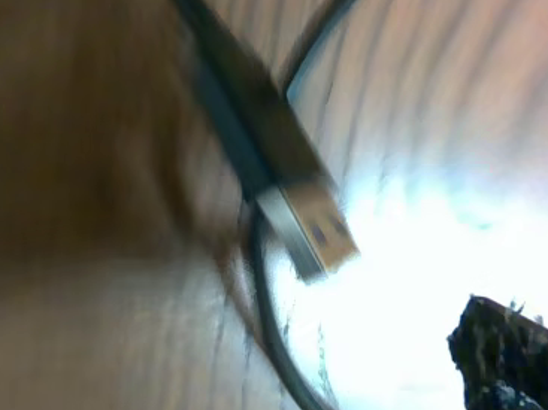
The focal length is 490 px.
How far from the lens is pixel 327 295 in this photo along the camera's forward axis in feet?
0.44

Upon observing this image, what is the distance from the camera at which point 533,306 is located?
0.508 feet

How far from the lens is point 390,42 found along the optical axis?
0.12 m

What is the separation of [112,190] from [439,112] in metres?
0.09

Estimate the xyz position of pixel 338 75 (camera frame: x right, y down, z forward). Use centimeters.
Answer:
(1.5, -3.2, 12.1)

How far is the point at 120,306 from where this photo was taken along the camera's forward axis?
11.9 centimetres

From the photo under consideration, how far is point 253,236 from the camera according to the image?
0.12m

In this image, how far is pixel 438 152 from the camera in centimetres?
13.3

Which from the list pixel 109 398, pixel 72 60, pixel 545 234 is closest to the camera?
pixel 72 60

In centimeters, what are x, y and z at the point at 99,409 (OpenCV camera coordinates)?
(-4.6, 5.4, 12.4)

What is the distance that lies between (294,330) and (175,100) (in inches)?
2.70

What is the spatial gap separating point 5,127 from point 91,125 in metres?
0.02

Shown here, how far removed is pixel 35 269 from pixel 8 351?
23mm

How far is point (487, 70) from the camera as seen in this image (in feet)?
0.43

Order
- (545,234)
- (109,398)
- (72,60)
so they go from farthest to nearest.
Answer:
(545,234) → (109,398) → (72,60)

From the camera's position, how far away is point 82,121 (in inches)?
4.14

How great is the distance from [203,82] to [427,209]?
0.227 feet

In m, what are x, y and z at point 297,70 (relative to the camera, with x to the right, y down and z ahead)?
(0.005, -0.032, 0.117)

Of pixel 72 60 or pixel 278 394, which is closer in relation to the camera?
pixel 72 60

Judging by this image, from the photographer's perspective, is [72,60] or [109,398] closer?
[72,60]

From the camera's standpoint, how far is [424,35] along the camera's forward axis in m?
0.12

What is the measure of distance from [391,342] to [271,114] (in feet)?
0.25

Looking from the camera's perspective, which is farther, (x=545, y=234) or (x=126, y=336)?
(x=545, y=234)
